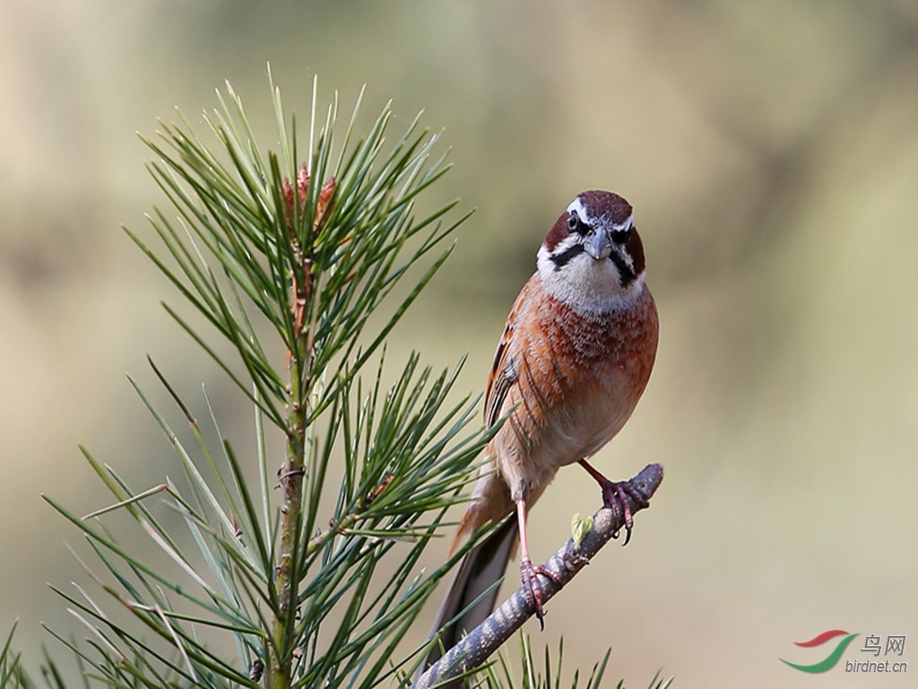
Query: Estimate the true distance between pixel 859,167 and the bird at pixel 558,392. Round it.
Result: 15 centimetres.
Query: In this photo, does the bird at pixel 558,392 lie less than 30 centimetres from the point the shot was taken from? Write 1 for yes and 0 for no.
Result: 0
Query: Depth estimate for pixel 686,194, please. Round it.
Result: 45 centimetres.
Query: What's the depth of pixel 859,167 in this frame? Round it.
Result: 44 centimetres.
